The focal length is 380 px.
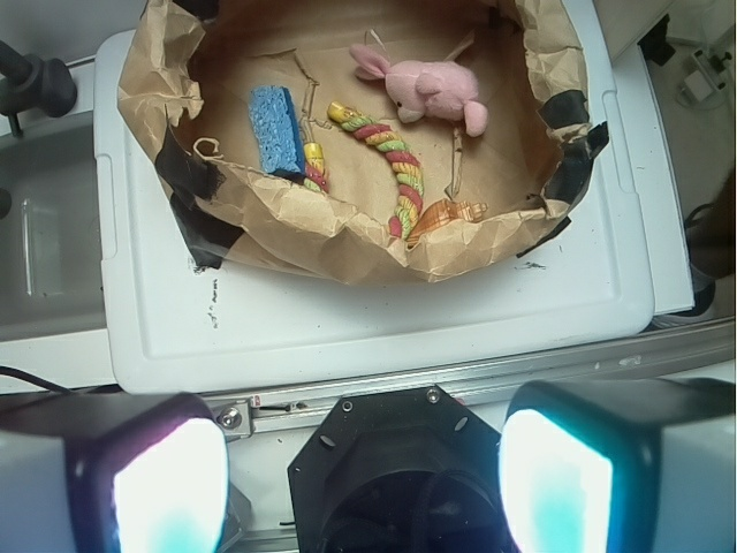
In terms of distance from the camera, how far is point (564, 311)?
27.4 centimetres

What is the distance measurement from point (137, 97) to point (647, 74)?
37.5 centimetres

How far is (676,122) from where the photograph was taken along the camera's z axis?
0.280 metres

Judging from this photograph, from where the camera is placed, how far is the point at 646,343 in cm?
27.2

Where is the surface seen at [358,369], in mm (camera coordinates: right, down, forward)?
(6, 63, 275)

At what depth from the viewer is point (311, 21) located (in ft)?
0.938

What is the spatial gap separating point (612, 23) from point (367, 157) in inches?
8.86

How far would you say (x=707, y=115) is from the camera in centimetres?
28.0

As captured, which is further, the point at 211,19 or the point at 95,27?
the point at 95,27

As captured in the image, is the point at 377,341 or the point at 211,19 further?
the point at 377,341

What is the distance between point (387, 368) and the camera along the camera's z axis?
274 millimetres

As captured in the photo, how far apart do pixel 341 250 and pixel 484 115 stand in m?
0.144

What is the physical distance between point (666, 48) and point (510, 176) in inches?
7.42

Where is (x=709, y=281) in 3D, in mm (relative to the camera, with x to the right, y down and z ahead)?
(282, 0, 271)

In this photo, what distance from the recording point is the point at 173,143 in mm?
190

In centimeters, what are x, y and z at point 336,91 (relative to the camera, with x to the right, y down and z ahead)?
(-1.0, -14.7, 28.8)

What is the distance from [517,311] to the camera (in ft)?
0.903

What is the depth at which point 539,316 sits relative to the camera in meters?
0.275

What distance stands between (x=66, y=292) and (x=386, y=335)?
0.258 meters

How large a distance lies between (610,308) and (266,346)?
25.7 cm

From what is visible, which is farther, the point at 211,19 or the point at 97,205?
the point at 97,205
